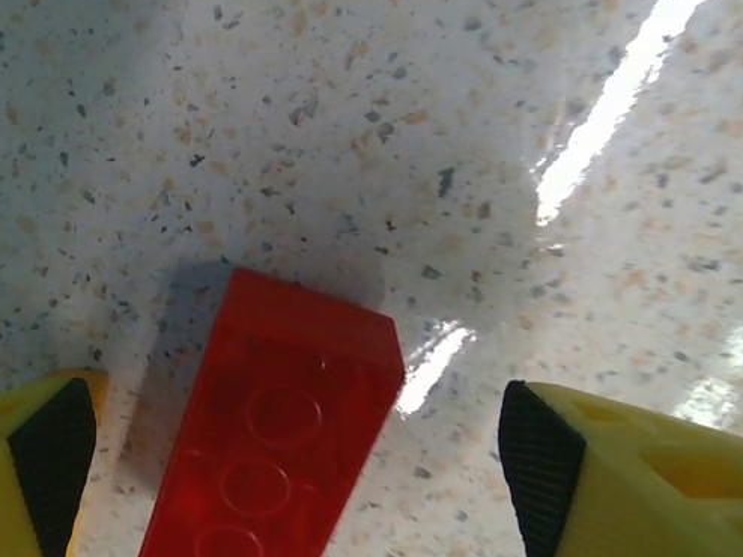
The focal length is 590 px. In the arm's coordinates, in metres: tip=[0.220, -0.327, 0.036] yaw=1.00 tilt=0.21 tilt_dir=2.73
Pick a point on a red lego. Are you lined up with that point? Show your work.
Red lego: at (300, 374)
Going straight down, the gripper lands at: (297, 401)
Error right in the image ≈ 0.000 m
Error up in the image ≈ 0.005 m
Image right, in the arm's axes = (cos(yaw), sin(yaw)) = (cos(1.00), sin(1.00)) = (0.540, 0.841)
Image up, in the arm's axes = (-sin(yaw), cos(yaw)) = (-0.841, 0.540)
Move = error right × image right + error up × image up = 0.000 × (0.540, 0.841) + 0.005 × (-0.841, 0.540) = (-0.004, 0.003) m
New position = tip + move = (0.220, -0.327) + (-0.004, 0.003) = (0.216, -0.324) m
Length of the move = √((-0.004)² + 0.003²) = 0.005 m
Lined up (within 0.02 m)? 0.005 < 0.02, so yes
